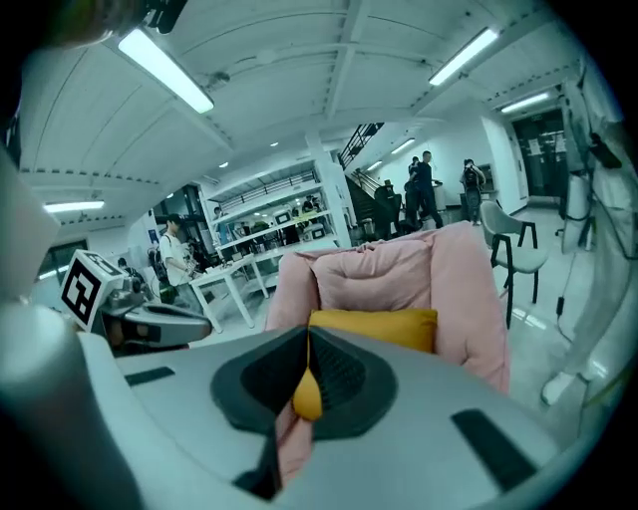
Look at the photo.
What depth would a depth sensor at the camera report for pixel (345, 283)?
0.43 meters
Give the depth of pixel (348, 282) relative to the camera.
0.43 meters
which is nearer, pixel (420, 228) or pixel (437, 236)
Pixel (437, 236)
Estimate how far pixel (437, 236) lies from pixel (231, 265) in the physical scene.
1.78 meters
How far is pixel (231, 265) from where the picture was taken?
1.59 meters
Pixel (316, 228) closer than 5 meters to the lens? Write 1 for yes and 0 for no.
1
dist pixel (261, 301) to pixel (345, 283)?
2.02 meters
